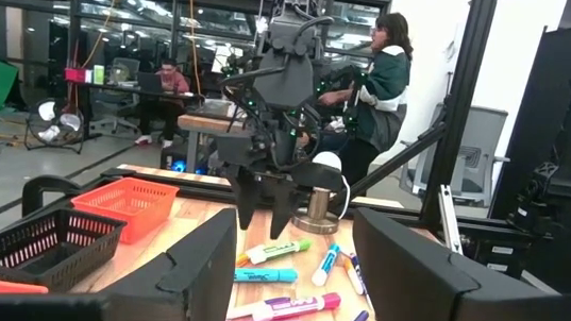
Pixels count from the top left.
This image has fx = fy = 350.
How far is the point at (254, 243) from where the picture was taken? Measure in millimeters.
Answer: Roughly 585 mm.
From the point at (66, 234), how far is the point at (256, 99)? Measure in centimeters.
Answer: Roughly 35.1 cm.
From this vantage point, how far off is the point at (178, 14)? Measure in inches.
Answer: Roughly 163.3 in.
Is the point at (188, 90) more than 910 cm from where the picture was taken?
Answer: No.
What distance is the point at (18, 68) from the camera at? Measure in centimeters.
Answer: Roughly 426.0 cm.
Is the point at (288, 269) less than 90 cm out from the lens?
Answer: Yes.
